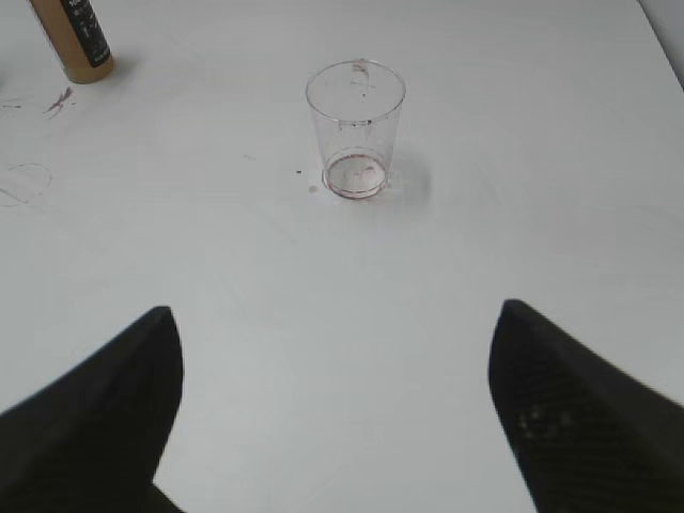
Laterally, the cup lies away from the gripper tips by 19 mm right.
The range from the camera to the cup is 421 mm.
